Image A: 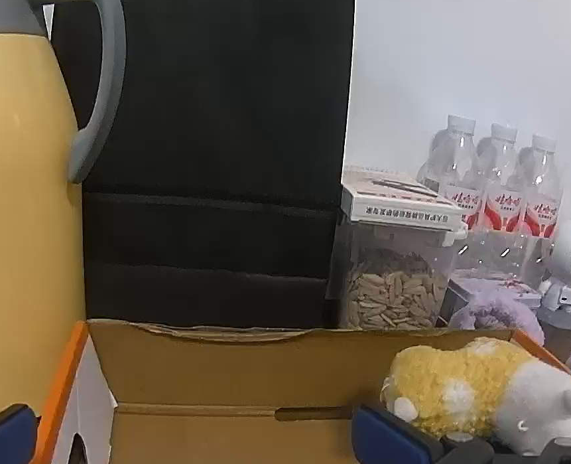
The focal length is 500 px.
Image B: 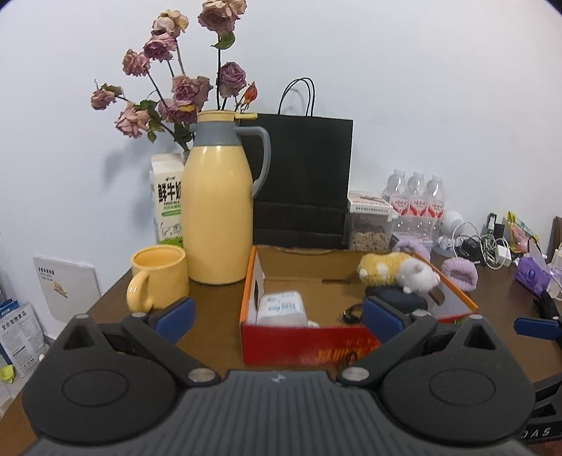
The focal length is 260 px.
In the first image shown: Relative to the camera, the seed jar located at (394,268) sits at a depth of 17.6 in.
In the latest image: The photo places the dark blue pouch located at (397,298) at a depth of 13.6 in.
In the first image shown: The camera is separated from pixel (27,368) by 10.8 in.
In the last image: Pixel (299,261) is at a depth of 19.4 in.
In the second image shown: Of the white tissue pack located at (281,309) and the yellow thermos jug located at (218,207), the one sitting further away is the yellow thermos jug.
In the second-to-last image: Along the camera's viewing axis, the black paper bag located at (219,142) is 16.1 in out.
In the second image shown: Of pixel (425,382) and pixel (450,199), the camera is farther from pixel (450,199).
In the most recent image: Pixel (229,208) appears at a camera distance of 17.5 in.
